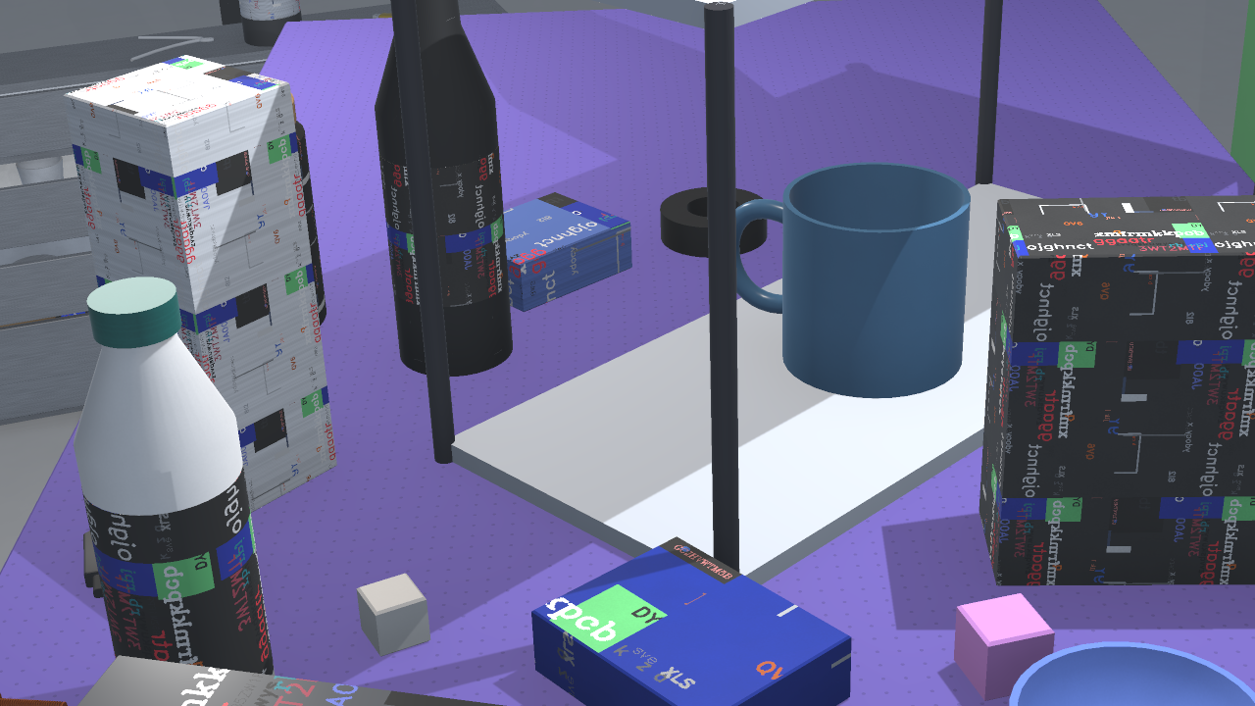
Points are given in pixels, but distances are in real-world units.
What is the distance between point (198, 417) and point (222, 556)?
0.177ft

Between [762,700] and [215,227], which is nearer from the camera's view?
[762,700]

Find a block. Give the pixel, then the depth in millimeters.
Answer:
(999, 642), 684 millimeters

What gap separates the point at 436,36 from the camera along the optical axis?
88.3 centimetres

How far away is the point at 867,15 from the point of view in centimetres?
149.0

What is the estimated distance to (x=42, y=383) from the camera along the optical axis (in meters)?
2.786

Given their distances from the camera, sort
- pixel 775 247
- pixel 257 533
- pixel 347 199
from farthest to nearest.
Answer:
pixel 347 199 > pixel 775 247 > pixel 257 533

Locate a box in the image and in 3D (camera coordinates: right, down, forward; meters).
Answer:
(223, 239), at (-0.172, -0.048, 0.780)

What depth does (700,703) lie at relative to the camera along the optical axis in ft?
2.146

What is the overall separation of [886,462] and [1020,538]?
9.9 centimetres

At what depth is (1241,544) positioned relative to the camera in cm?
74.9

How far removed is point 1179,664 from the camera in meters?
0.670

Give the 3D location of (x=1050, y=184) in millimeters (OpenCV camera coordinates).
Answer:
(265, -105, 1153)

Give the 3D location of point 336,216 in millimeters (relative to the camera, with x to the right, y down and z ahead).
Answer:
(-182, -86, 1149)

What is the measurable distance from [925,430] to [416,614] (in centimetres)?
26.7

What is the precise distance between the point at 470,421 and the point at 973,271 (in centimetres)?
30.2

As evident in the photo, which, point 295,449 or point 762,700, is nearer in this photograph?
point 762,700

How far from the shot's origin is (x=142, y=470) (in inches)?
24.76

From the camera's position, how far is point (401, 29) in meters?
0.774
